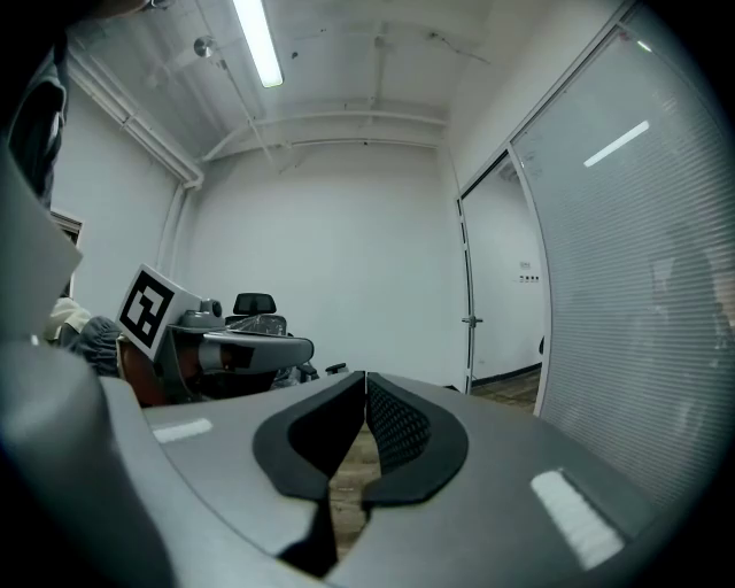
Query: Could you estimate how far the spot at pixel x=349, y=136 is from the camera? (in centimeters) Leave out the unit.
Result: 174.6
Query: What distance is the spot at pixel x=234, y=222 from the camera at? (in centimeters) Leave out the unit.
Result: 178.4
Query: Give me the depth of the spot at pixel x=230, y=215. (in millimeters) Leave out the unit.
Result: 1785
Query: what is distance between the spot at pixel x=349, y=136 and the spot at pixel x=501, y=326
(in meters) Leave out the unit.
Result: 2.998
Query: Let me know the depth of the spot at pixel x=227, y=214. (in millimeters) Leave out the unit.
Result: 1784
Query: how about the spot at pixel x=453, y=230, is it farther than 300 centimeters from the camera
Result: No
